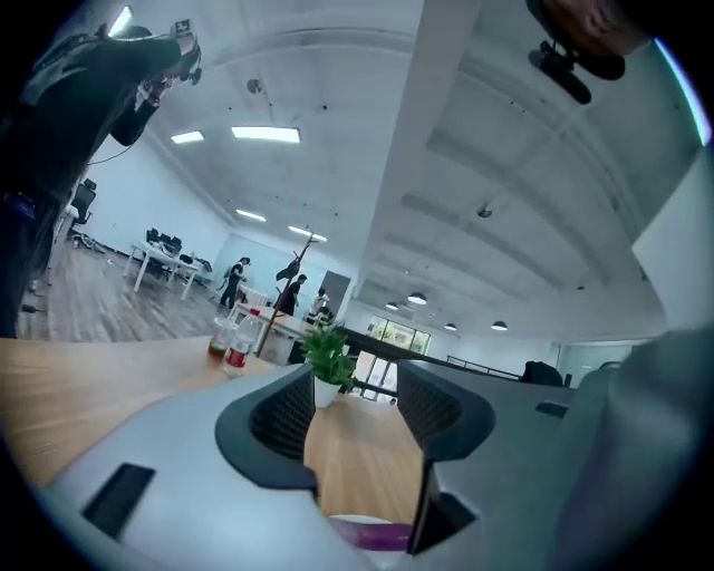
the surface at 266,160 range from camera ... 3.2 m
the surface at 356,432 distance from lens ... 0.4 m
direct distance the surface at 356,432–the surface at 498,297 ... 6.7 m
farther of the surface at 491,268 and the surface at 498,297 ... The surface at 498,297
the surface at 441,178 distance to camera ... 2.4 m
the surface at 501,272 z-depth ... 3.9 m
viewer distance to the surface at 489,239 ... 3.1 m
